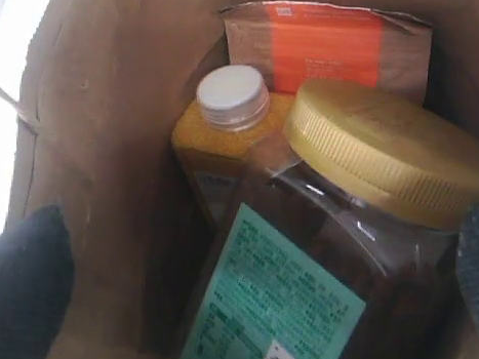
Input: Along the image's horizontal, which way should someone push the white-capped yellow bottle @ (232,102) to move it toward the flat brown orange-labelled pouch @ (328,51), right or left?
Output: right
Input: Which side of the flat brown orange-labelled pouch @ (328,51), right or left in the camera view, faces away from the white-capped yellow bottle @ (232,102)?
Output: right
